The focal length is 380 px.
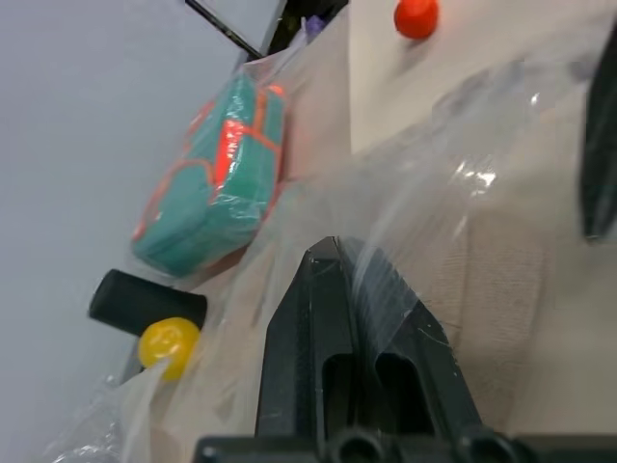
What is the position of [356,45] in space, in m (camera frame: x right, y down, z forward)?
(0.060, -0.226, 0.460)

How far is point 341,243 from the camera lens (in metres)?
0.090

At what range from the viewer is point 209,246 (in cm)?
38.7

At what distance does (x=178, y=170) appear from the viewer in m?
0.418

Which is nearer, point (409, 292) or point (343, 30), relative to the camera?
point (409, 292)

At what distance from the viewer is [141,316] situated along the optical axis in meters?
0.405

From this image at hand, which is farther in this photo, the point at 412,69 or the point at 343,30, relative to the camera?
the point at 343,30

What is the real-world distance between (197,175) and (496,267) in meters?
0.304

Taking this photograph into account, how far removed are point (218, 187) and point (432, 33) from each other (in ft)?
0.790

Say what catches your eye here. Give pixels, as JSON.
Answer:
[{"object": "clear plastic bag", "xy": [464, 174]}]

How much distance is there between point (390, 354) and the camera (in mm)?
61

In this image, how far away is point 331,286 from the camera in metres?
0.071

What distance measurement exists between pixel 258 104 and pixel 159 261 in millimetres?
215

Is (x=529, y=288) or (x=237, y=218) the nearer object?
(x=529, y=288)

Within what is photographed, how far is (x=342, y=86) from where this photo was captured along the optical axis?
435 millimetres

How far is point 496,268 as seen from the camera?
0.488 ft

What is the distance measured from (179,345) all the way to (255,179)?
18.1 cm

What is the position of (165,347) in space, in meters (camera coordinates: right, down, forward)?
(-0.138, 0.114, 0.367)
